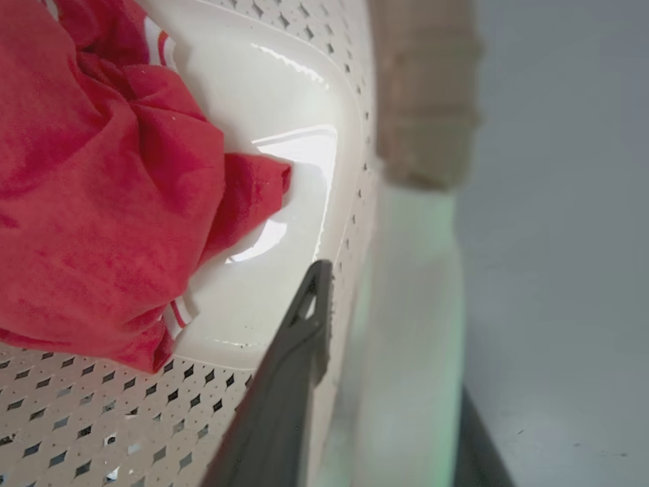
Q: depth check: the surface at (109, 302) vs the surface at (22, 26), which is farther
Format: JSON
A: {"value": "surface at (109, 302)"}
Q: Distance of the surface at (110, 210) from camera < 10 centimetres? Format: JSON
A: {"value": false}
Q: How far is the surface at (157, 175) beyond the surface at (18, 70) as seen from the camera (centimeters)? Format: JSON
A: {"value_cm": 5}
Q: Say whether the surface at (142, 112) is located less than 50 centimetres from the camera that shot this. Format: JSON
A: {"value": true}
Q: How far does the camera sit from the surface at (222, 162) (centimeters)? Format: JSON
A: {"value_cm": 25}
